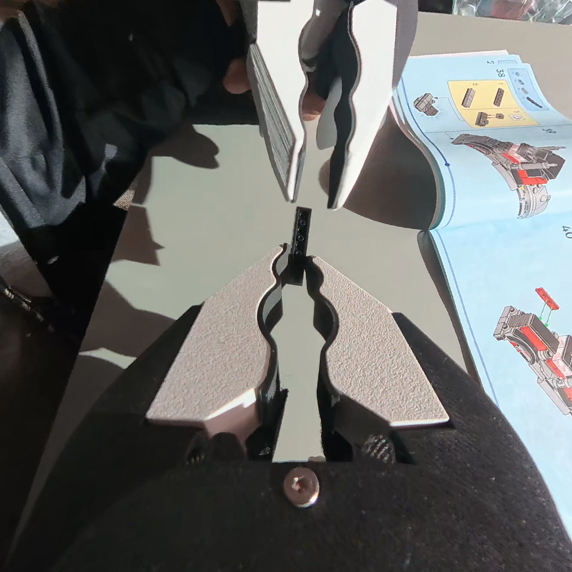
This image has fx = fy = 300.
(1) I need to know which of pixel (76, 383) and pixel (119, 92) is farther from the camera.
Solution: Pixel (119, 92).
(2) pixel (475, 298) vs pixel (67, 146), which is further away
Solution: Pixel (67, 146).
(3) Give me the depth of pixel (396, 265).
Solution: Approximately 8in.
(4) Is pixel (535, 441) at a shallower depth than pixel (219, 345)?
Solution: No.
